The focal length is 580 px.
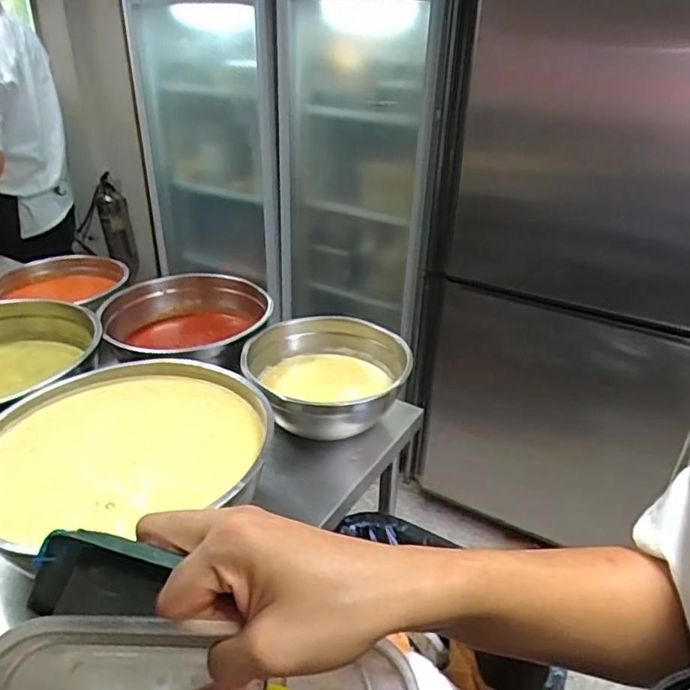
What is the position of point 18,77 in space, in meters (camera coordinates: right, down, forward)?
(-0.959, -0.785, 1.691)

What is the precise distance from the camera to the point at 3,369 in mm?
1084

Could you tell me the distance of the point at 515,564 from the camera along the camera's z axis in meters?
0.35

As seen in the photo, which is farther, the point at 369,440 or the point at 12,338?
the point at 12,338

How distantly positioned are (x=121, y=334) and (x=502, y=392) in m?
1.04

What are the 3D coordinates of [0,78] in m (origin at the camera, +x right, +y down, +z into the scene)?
(-0.972, -0.752, 1.625)

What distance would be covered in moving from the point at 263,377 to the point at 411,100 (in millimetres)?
1027

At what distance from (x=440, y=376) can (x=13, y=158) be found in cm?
146.0

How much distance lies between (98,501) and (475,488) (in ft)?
4.42

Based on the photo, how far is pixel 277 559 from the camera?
0.924 ft

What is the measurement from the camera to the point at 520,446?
67.74 inches

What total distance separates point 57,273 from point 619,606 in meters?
1.39

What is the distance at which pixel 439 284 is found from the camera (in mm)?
1559

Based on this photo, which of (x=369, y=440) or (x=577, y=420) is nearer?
(x=369, y=440)

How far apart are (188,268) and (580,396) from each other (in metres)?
1.63

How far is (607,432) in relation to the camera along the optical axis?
1.60m

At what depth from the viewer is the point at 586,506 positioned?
1715 mm

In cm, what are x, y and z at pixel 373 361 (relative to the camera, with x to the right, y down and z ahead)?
(5.7, 3.3, 113.1)

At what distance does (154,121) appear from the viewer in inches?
84.90

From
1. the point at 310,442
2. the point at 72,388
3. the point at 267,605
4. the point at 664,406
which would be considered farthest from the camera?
the point at 664,406

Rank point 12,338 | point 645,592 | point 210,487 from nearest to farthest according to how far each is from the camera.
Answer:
point 645,592 < point 210,487 < point 12,338

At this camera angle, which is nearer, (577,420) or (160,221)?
(577,420)

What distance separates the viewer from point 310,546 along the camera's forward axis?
0.29 m
